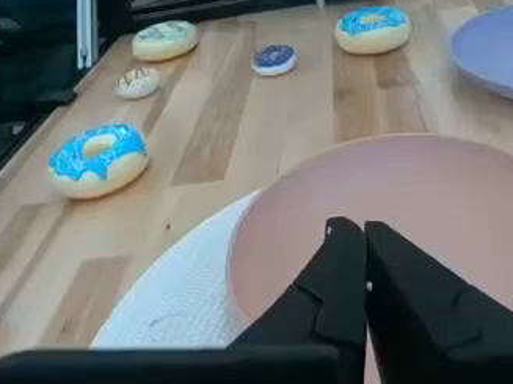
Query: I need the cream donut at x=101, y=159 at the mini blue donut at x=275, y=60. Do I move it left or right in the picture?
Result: right
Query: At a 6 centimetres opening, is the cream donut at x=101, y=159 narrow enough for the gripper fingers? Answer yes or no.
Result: No
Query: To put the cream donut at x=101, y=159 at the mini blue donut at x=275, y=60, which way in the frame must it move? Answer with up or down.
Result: up
